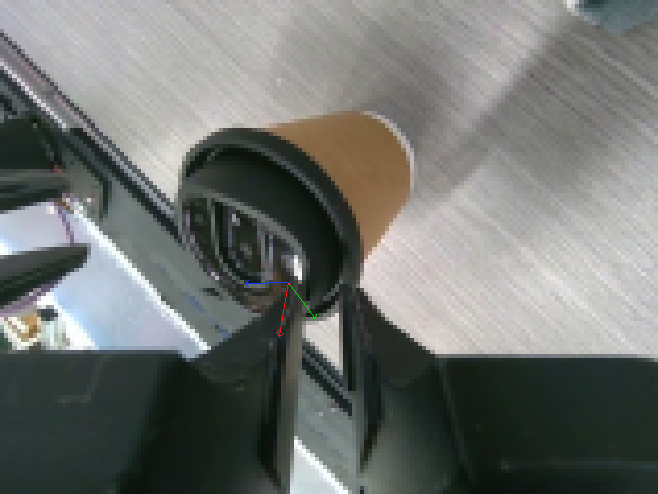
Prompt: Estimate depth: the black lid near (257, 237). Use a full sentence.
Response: From the viewpoint of this photo, the black lid near (257, 237) is 15.3 cm away.

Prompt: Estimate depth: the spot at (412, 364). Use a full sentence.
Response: Measured from the camera, the spot at (412, 364) is 7.6 cm away.

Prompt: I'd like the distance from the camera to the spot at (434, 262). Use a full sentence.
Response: The spot at (434, 262) appears at a camera distance of 23.9 cm.

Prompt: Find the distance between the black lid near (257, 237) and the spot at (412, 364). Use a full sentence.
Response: The black lid near (257, 237) and the spot at (412, 364) are 9.2 cm apart.

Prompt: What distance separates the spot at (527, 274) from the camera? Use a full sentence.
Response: In camera coordinates, the spot at (527, 274) has a depth of 21.0 cm.

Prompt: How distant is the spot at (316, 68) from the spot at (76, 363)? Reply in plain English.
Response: Straight-line distance, the spot at (76, 363) to the spot at (316, 68): 21.8 cm.

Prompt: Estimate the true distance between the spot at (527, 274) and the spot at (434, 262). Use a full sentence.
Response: The estimated distance from the spot at (434, 262) to the spot at (527, 274) is 5.1 cm.

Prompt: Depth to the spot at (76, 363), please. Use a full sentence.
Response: The distance from the camera to the spot at (76, 363) is 3.4 cm.

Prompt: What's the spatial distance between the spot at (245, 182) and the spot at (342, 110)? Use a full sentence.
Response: The spot at (245, 182) and the spot at (342, 110) sit about 10.8 cm from each other.

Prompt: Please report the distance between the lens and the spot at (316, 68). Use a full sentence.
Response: Measured from the camera, the spot at (316, 68) is 22.3 cm away.

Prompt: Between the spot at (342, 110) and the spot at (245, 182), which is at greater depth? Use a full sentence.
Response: Between the spot at (342, 110) and the spot at (245, 182), the object deeper in the scene is the spot at (342, 110).

